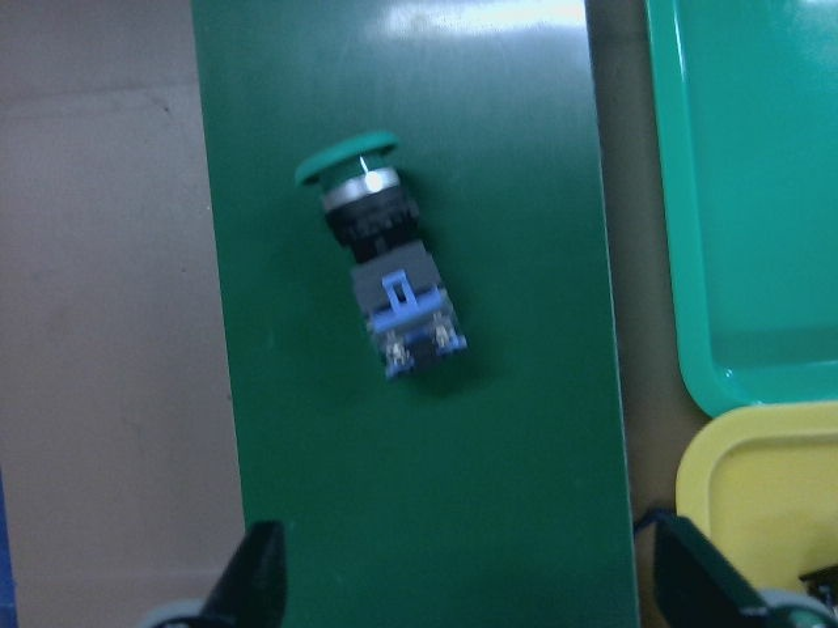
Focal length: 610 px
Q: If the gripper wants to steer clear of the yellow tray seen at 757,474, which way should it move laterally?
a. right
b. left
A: b
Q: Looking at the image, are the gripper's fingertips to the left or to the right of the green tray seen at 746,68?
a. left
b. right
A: a
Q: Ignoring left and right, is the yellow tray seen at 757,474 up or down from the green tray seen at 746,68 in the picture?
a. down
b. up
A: a
